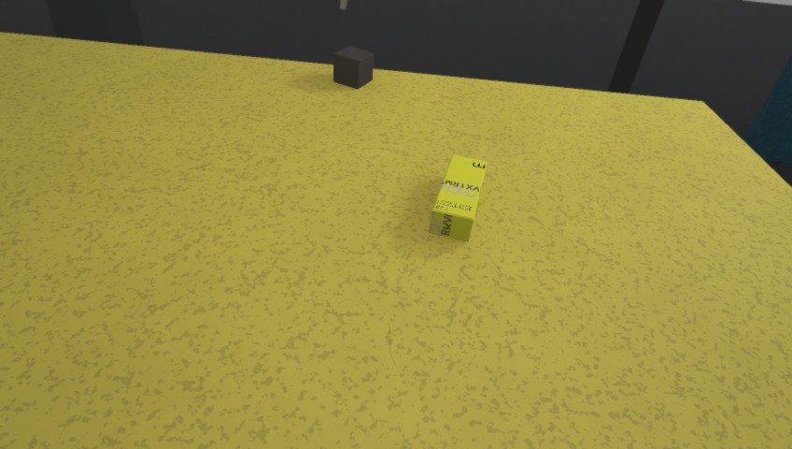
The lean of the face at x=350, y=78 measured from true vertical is 0 degrees.
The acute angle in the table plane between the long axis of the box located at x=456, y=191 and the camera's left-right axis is 75 degrees.
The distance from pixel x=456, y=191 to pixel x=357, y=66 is 7.2 inches.
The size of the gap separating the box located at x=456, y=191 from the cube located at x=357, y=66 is 5.6 inches.
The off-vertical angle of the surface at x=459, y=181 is 90 degrees.
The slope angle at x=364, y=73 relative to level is 90 degrees.
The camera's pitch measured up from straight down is 52 degrees.
